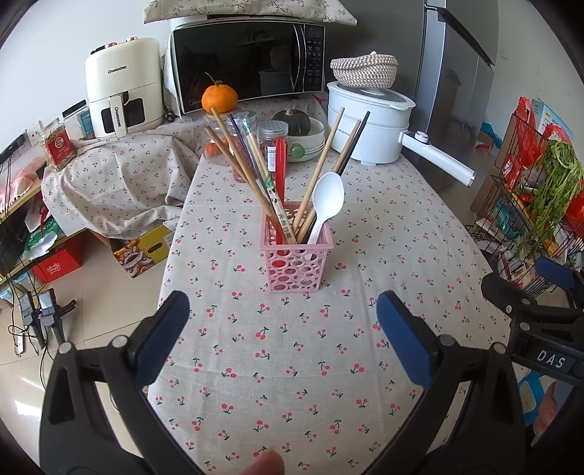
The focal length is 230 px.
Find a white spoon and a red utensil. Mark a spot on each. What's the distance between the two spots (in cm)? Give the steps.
White spoon: at (327, 200), depth: about 23.7 cm
Red utensil: at (280, 172), depth: about 24.7 cm
Difference in the image plane: about 6.0 cm
Depth difference = 24.7 - 23.7 = 1.0 cm
Total distance = sqrt(difference in the image plane^2 + depth difference^2) = sqrt(6.0^2 + 1.0^2) = 6.1 cm
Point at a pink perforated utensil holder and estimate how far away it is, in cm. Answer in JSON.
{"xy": [296, 264], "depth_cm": 25.2}
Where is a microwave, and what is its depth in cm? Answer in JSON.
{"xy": [248, 69], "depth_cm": 49.1}
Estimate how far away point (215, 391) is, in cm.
19.8
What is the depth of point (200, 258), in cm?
33.3
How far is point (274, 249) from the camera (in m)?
0.223
